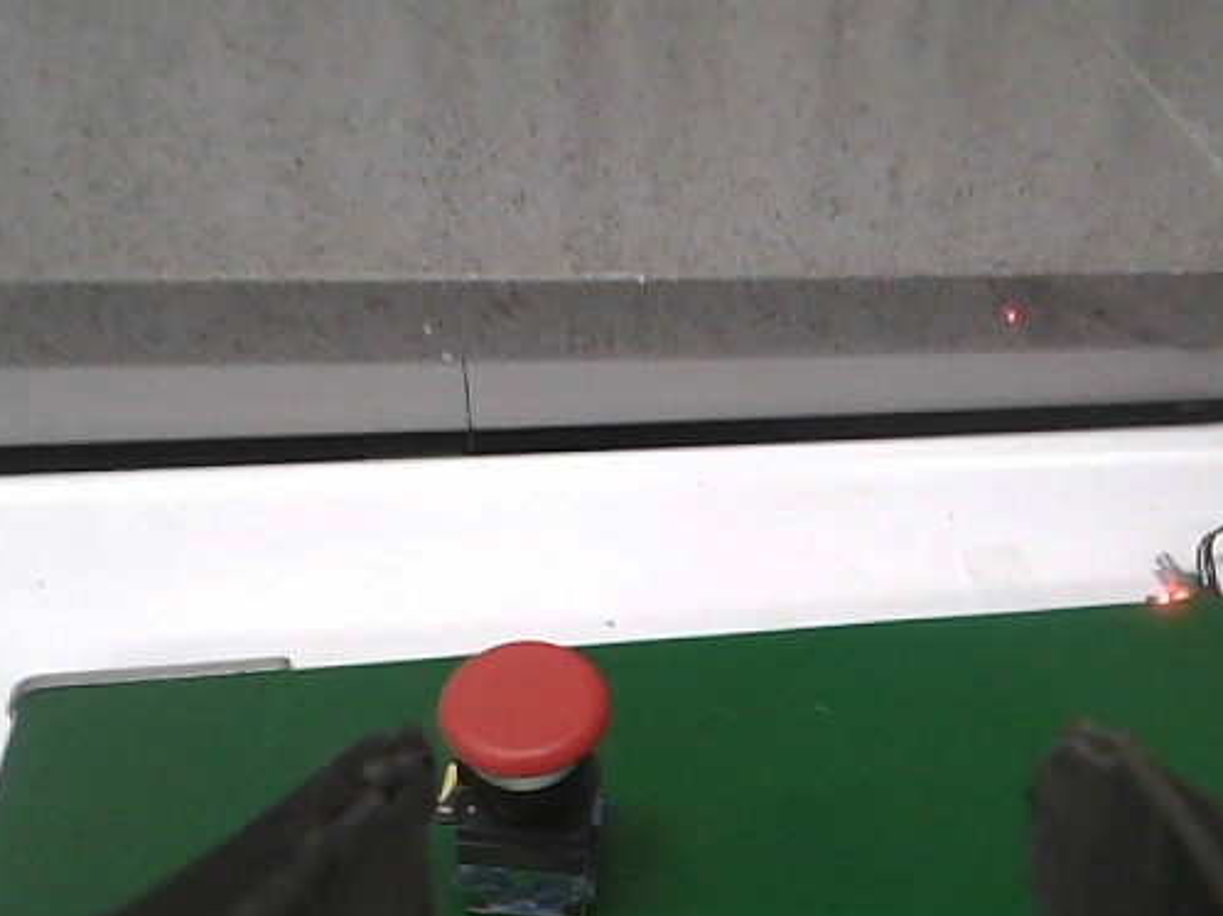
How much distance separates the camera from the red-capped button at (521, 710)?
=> About 0.270 metres.
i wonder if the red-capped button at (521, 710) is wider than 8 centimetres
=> no
